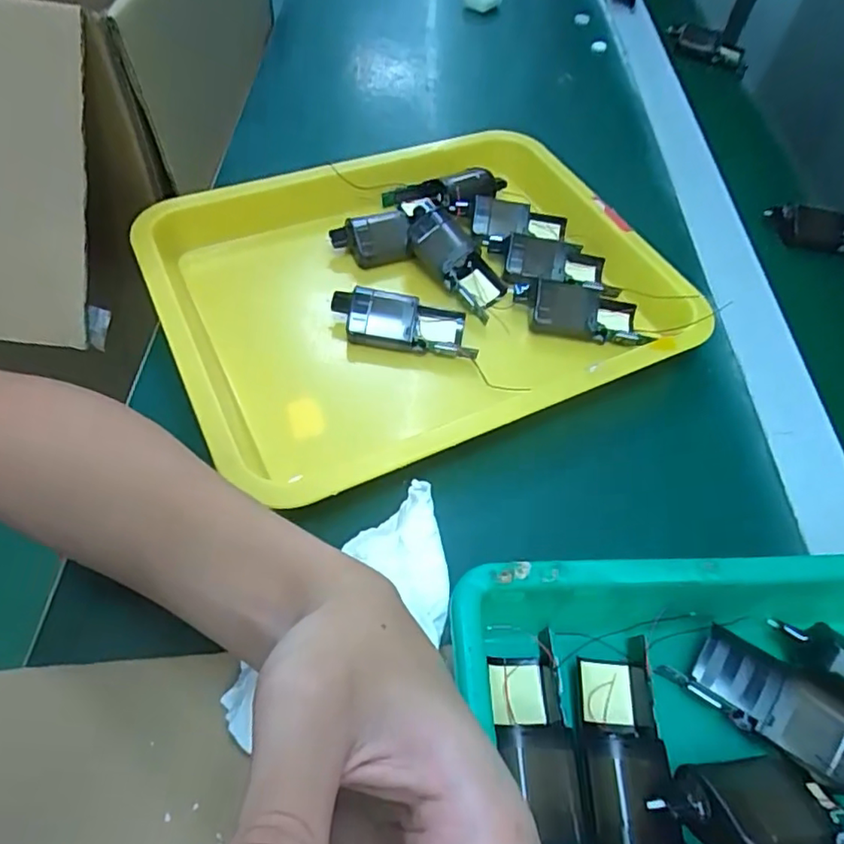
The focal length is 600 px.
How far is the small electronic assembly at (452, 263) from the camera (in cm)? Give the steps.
Edge pixels: (410, 217), (500, 299)
Real span ≈ 8.6 cm
Span in the image = √((500 - 410)² + (299 - 217)²) = 122 px
Distance = focal length · real span / span in the image = 600 · 8.6 / 122 = 42.3 cm
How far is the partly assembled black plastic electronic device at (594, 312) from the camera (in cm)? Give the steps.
Edge pixels: (529, 319), (656, 338)
Real span ≈ 8.8 cm
Span in the image = √((656 - 529)² + (338 - 319)²) = 128 px
Distance = focal length · real span / span in the image = 600 · 8.8 / 128 = 41.2 cm
